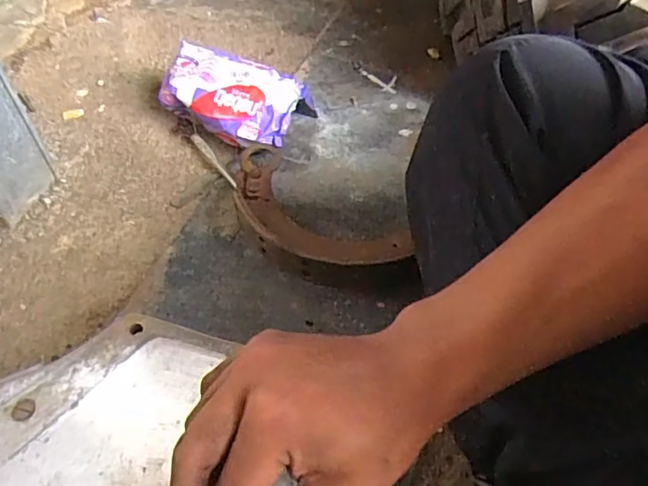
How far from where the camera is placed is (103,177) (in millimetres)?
597

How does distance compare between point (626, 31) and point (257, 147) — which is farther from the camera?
point (257, 147)

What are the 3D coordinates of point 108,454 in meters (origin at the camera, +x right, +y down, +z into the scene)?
(-0.134, 0.132, 0.342)

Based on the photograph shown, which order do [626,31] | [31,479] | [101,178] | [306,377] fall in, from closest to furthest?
[306,377], [31,479], [626,31], [101,178]

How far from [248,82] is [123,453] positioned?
40.7 centimetres

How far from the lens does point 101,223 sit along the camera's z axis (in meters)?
0.561

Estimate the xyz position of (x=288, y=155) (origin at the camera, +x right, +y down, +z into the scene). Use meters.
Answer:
(-0.040, -0.099, 0.620)

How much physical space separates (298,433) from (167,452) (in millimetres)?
157

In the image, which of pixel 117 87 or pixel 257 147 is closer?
pixel 257 147

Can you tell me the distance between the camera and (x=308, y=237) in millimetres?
527

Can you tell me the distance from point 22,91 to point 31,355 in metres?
0.380

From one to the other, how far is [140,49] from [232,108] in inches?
9.34

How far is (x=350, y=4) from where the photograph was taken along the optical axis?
809 mm

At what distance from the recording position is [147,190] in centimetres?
59.0

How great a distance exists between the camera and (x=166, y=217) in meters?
0.571

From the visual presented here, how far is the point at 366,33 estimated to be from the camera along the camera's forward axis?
30.60 inches

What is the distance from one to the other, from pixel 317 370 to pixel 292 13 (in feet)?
2.198

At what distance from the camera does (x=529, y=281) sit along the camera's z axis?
276 millimetres

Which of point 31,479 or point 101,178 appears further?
point 101,178

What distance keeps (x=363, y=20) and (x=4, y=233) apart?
21.73 inches

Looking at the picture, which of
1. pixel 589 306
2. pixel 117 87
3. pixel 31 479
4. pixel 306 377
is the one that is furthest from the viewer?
pixel 117 87

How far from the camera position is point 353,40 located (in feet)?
2.479

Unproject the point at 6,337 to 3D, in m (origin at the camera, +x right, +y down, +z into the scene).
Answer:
(-0.279, 0.083, 0.484)
